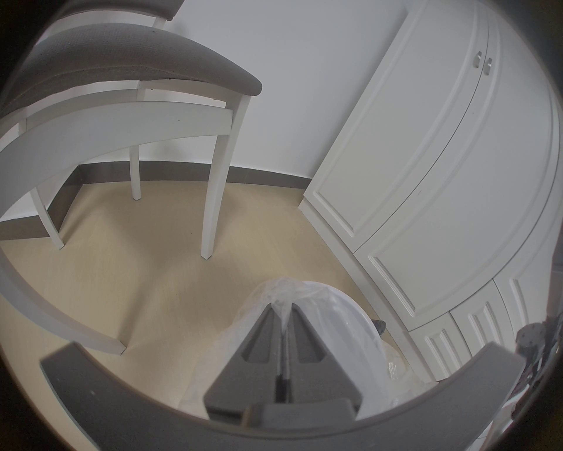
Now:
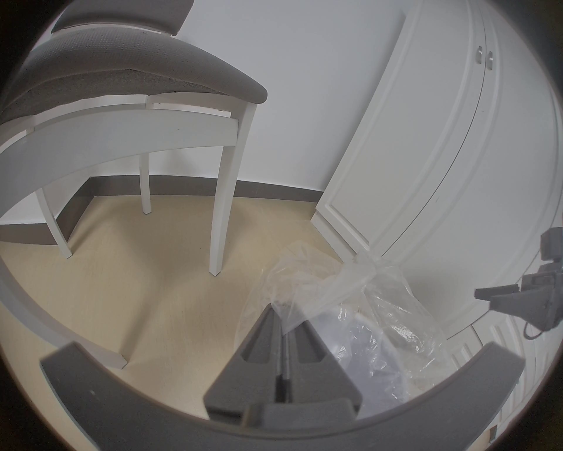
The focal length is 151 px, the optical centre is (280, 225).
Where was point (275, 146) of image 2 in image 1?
[265, 133]
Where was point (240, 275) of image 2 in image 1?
[231, 259]
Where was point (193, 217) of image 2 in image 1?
[184, 203]
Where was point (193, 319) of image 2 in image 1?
[187, 302]
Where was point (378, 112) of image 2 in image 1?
[369, 105]
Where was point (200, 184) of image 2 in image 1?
[191, 170]
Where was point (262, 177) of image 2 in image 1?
[252, 163]
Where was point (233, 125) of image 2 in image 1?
[228, 115]
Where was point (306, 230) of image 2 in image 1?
[294, 216]
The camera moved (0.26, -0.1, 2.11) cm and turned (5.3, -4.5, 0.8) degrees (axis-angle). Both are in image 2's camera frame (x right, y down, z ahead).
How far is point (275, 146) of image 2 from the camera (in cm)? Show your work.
In image 1: (265, 133)
Lens distortion: too large to triangulate
Depth ~ 66.8 cm
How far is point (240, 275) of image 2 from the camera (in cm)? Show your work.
In image 1: (231, 259)
Lens distortion: small
With the camera's turn undone = (231, 259) rotated by (-5.3, 4.5, -0.8) degrees = (243, 274)
Parallax in x = 243 - 240 = 3 px, too small to triangulate
Depth ~ 43.5 cm
